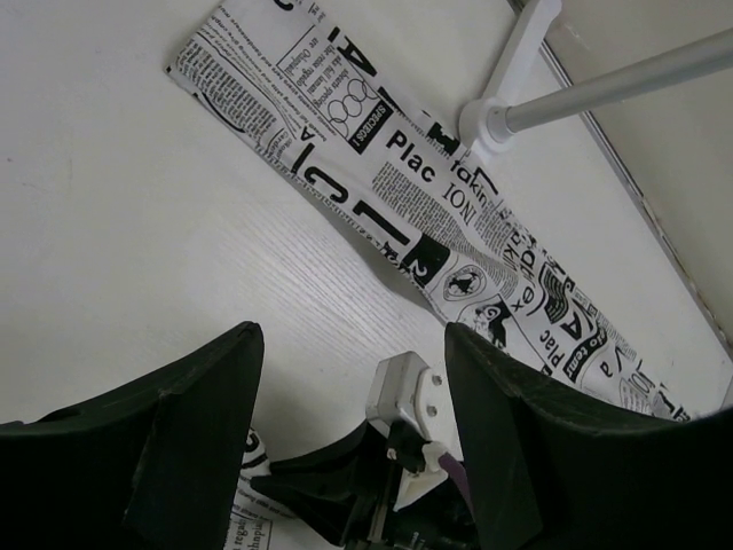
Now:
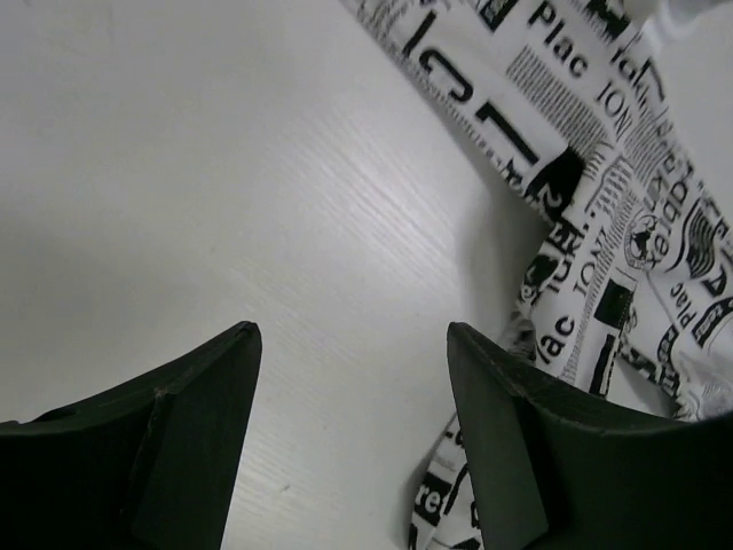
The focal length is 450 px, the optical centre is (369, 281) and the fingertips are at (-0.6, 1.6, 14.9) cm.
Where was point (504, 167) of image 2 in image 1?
[382, 247]
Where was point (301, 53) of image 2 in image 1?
[214, 177]
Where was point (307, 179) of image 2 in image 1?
[223, 269]
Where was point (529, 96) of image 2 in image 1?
[394, 196]
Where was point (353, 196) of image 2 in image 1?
[261, 280]
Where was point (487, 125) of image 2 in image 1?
[363, 218]
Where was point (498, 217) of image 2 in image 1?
[379, 287]
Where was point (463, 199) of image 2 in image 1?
[350, 276]
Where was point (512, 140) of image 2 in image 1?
[384, 228]
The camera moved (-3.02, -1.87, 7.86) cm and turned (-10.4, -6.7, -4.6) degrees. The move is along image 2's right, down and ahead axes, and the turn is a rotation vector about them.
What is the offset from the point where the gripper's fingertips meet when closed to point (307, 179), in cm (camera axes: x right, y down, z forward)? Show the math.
Match in image 1: (223, 269)
Lens distortion: small
Corrected for the turn = (223, 269) rotated by (10.4, 6.7, 4.6) degrees = (281, 178)
Parallax in x = 281 - 307 = -26 px
Pixels from centre = 281 - 369 = -88 px
Depth = (focal length * move right - pixels from centre * move ahead) / parallax = (450 * (-3.02) - (-88) * 7.86) / (-26) = (-1359 - (-691.68)) / (-26) = -667.32 / (-26) = 25.7 cm
Right of the camera = (x - centre x) * depth / focal length = (307 - 369) * 25.7 / 450 = -3.5 cm
Down from the camera = (y - centre y) * depth / focal length = (179 - 281) * 25.7 / 450 = -5.8 cm
Offset = (right, down, depth) - fingertips = (-3.5, -5.8, 25.7) - (-0.6, 1.6, 14.9) = (-2.9, -7.4, 10.8) cm
If I closed now, would that point be between the fingertips? no
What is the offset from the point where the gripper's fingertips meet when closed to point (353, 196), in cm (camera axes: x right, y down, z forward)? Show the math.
Match in image 1: (261, 280)
Lens distortion: small
Corrected for the turn = (261, 280) rotated by (10.4, 6.7, 4.6) degrees = (318, 192)
Parallax in x = 318 - 353 = -35 px
Pixels from centre = 318 - 369 = -51 px
Depth = (focal length * move right - pixels from centre * move ahead) / parallax = (450 * (-3.02) - (-51) * 7.86) / (-35) = (-1359 - (-400.86)) / (-35) = -958.14 / (-35) = 27.4 cm
Right of the camera = (x - centre x) * depth / focal length = (353 - 369) * 27.4 / 450 = -1.0 cm
Down from the camera = (y - centre y) * depth / focal length = (196 - 281) * 27.4 / 450 = -5.2 cm
Offset = (right, down, depth) - fingertips = (-1.0, -5.2, 27.4) - (-0.6, 1.6, 14.9) = (-0.4, -6.8, 12.5) cm
If I closed now, would that point be between the fingertips? no
